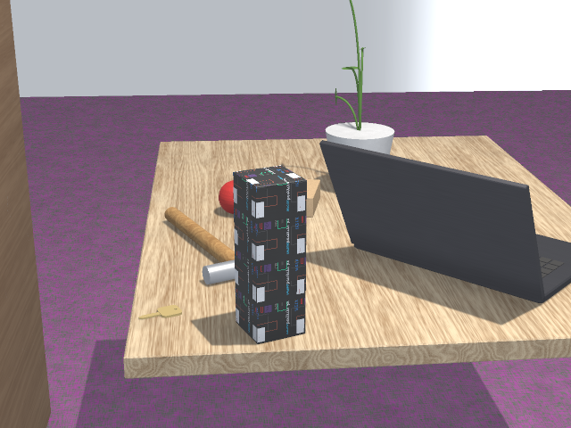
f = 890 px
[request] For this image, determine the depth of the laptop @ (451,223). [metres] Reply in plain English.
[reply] 1.200 meters from the camera.
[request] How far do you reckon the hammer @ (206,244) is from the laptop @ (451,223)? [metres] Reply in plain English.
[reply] Somewhere around 0.374 meters.
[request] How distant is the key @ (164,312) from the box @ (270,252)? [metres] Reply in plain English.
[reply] Approximately 0.195 meters.
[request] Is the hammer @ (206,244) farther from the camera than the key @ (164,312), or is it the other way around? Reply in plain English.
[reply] The hammer is the more distant one.
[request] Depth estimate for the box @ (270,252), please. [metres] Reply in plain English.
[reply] That's 1.055 meters.
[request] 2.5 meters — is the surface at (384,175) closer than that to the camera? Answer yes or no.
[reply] yes
